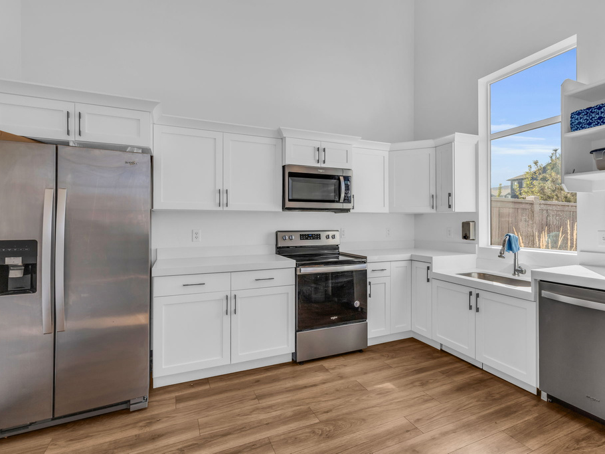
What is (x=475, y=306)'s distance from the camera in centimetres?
262

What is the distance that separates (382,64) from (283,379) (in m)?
3.80

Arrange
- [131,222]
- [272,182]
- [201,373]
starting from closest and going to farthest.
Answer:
[131,222], [201,373], [272,182]

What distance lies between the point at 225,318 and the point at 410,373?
1.60m

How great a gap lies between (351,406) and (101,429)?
1.59 m

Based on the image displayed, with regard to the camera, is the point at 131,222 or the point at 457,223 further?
the point at 457,223

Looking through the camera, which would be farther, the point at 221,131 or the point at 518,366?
the point at 221,131

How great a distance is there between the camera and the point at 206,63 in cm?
318

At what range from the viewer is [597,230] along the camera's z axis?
7.59 feet

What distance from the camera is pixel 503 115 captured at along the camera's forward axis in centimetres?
324

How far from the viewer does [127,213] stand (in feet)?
6.94

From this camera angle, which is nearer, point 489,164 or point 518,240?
point 518,240

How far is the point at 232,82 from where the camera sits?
328 centimetres

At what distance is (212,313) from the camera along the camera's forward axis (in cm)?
256

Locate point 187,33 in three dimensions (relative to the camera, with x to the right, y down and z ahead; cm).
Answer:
(-111, -187, 311)

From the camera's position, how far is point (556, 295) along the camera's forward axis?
2045 mm

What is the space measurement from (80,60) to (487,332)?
4.09 m

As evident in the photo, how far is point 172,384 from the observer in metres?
2.54

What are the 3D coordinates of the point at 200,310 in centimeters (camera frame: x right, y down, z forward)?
(-80, 65, 253)

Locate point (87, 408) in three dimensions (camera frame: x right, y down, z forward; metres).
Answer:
(-1.36, 1.14, 2.04)

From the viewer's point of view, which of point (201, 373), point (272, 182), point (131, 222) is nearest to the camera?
point (131, 222)

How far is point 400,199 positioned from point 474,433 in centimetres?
233

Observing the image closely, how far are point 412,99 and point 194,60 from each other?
110 inches
